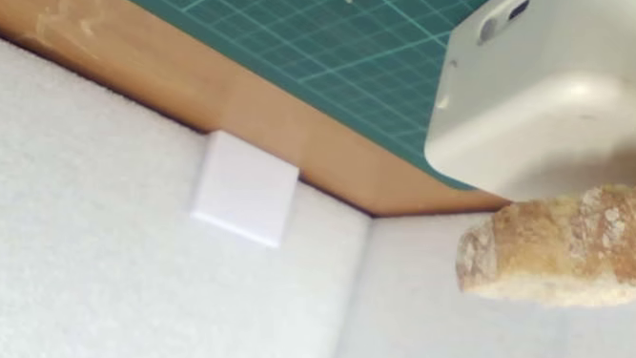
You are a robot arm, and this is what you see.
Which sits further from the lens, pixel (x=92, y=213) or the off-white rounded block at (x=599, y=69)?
pixel (x=92, y=213)

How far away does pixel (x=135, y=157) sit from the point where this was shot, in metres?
0.484

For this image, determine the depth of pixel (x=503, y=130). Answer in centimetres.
24.6

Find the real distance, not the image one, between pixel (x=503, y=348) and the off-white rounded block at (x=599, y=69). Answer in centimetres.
28.7

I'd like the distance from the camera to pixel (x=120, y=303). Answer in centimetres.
47.4

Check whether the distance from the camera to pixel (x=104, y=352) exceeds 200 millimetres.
yes

